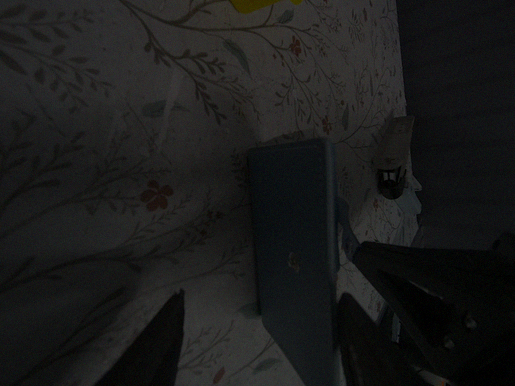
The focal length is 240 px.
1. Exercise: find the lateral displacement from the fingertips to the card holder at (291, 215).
1.6 cm right.
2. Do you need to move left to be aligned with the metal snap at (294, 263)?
No.
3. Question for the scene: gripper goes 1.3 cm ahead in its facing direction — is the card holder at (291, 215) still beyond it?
Yes.
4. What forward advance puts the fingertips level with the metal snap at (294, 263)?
2.2 cm.
